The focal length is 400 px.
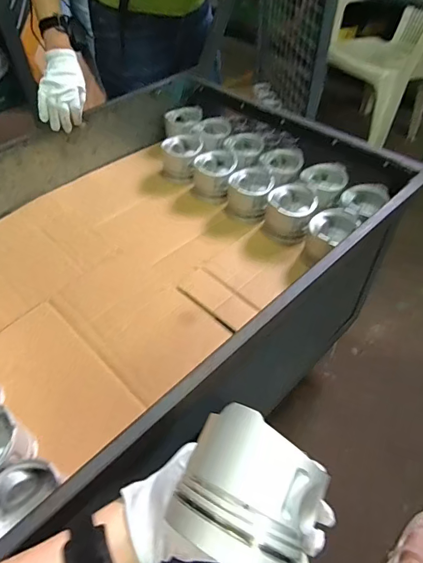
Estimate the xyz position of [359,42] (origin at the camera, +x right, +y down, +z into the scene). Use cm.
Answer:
(76.4, -123.3, 206.9)

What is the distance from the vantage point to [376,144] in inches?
75.06

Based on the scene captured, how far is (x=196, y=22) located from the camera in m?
1.100

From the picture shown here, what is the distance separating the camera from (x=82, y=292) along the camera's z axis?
31.46 inches

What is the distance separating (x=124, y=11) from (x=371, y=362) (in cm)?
123.4

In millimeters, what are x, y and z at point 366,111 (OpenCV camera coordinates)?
(900, -990, 2332)

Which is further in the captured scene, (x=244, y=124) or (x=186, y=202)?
(x=244, y=124)

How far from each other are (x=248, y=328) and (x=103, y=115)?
762 mm

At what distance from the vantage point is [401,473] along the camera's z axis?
117.8 cm

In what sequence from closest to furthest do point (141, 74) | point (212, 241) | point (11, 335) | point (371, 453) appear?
1. point (11, 335)
2. point (212, 241)
3. point (141, 74)
4. point (371, 453)

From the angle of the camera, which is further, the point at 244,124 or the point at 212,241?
the point at 244,124

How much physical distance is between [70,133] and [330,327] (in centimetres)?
81.2

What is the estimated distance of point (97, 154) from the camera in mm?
1071

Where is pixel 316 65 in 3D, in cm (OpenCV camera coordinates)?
(38.9, -80.2, 149.0)

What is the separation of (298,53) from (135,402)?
5.199 feet

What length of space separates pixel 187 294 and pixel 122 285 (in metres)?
0.135

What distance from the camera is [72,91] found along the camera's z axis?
0.916 meters

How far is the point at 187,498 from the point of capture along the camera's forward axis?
29.7 centimetres

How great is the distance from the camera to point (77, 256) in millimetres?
868

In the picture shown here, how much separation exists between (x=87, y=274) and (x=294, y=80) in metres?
1.372

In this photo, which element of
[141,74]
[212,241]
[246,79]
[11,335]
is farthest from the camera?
[246,79]

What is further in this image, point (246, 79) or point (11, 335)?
point (246, 79)

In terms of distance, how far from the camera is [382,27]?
7.226ft
